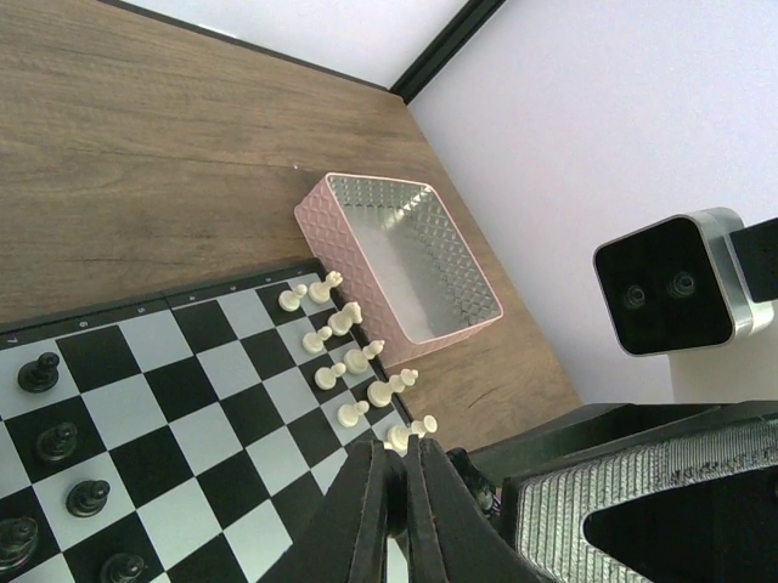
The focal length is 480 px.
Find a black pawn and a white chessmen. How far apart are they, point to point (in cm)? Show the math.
Black pawn: pixel (39, 375), depth ≈ 21.9 cm
White chessmen: pixel (320, 290), depth ≈ 37.1 cm
Difference in the image plane ≈ 11.5 cm
Depth difference = 37.1 − 21.9 = 15.2 cm
Straight-line distance = √(difference in the image plane² + depth difference²) = √(11.5² + 15.2²) = 19.1 cm
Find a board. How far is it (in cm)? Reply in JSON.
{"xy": [212, 434], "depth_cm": 26.8}
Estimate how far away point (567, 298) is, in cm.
68.2
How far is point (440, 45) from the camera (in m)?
0.728
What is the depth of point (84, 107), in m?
0.341
